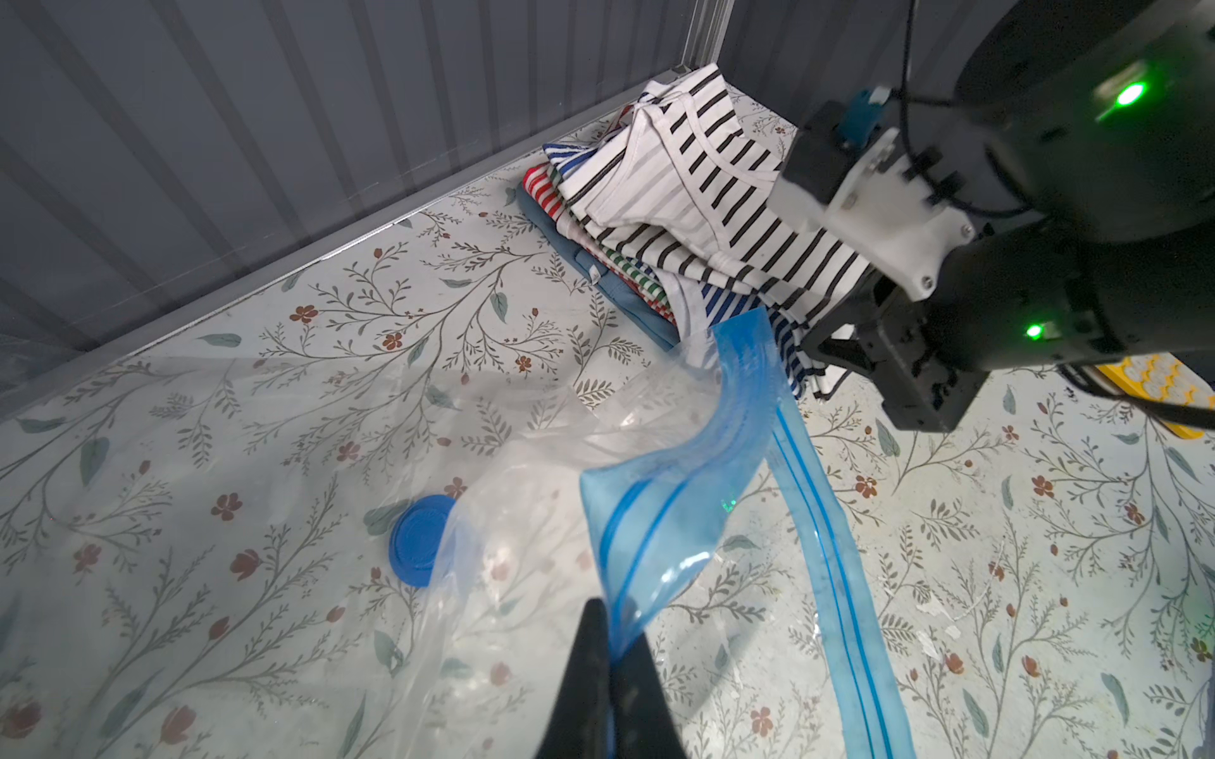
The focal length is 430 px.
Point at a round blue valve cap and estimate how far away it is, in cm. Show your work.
Position in the image: (421, 538)
Edges: (392, 529), (439, 544)
Apparent span = sqrt((439 - 392)^2 + (544 - 529)^2) = 49 px
Real span ≈ 3.1 cm
Distance = focal length * real span / apparent span = 430 * 3.1 / 49 = 27.2 cm
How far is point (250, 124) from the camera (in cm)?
31.6
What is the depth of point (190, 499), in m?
0.270
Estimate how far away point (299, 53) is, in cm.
31.1
